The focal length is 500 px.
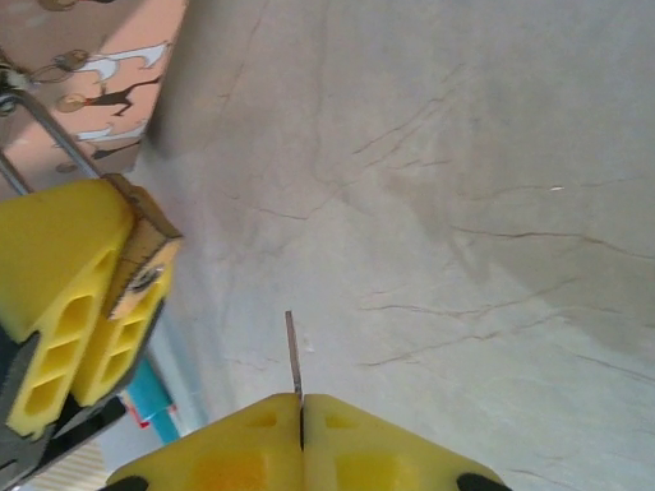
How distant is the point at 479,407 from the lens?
12.3 cm

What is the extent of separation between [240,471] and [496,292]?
0.204ft

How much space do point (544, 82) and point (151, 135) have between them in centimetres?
20.7

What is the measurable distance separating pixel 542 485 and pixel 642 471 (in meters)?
0.027

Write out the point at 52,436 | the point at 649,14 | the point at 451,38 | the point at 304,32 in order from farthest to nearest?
the point at 52,436
the point at 304,32
the point at 451,38
the point at 649,14

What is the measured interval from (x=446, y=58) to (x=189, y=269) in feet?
0.700

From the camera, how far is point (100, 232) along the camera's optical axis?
11.5 cm

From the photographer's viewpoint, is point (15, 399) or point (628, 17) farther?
point (15, 399)

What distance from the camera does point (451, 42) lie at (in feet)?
0.300

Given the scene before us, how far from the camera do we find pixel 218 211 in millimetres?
210

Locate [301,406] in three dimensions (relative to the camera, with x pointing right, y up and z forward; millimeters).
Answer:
(-4, -27, 85)

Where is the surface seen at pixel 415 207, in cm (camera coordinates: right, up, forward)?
(2.0, 0.9, 11.5)

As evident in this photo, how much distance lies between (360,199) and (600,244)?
5.9cm

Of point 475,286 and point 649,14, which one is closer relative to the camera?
point 649,14

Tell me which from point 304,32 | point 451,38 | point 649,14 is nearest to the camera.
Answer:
point 649,14

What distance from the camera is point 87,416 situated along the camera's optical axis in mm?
154

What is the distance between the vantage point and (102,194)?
11.8cm

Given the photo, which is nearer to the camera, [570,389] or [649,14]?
[649,14]

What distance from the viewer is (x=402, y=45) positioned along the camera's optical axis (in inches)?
3.95

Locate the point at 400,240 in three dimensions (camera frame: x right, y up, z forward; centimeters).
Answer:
(1.8, 0.1, 12.4)

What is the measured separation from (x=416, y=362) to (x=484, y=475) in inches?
2.78

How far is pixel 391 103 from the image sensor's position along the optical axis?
0.109m

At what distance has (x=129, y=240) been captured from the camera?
0.398 feet
